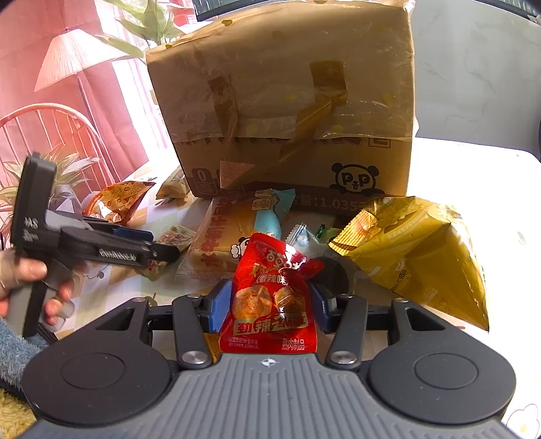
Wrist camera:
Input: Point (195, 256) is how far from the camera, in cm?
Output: 22.6 cm
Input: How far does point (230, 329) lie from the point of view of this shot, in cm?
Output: 12.5 cm
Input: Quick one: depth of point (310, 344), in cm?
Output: 12.0 cm
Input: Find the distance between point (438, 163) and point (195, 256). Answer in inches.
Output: 14.3 in
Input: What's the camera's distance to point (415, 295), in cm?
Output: 14.9 cm
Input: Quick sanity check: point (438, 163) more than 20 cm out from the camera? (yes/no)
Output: yes
